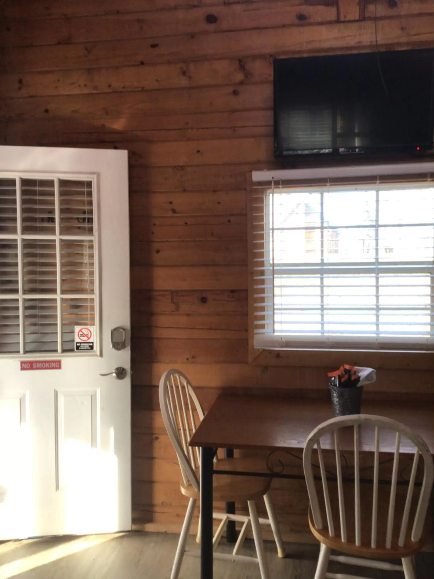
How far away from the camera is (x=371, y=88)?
225 cm

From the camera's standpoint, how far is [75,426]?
7.82 ft

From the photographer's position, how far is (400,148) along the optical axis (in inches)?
87.9

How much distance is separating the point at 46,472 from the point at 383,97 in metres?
2.50

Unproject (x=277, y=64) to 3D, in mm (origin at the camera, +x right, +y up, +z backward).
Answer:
(297, 1104, -2291)

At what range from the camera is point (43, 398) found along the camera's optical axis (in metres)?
2.37

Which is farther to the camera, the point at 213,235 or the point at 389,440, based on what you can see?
the point at 213,235

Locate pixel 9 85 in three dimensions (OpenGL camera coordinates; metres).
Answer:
(-1.13, 1.11, -2.54)

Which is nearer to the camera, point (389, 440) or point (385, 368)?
point (389, 440)

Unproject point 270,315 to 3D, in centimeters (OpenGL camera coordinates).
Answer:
(28, -14, -245)

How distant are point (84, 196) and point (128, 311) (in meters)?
0.62

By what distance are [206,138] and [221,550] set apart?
82.0 inches

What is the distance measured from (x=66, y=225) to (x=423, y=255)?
1.78 metres

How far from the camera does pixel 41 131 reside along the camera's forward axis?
8.32 ft

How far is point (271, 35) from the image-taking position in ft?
7.75

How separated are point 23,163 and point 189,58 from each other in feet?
3.30

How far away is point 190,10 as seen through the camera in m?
2.42

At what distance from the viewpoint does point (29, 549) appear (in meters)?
2.35

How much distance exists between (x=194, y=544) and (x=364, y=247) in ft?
5.72

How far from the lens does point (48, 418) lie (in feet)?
7.77
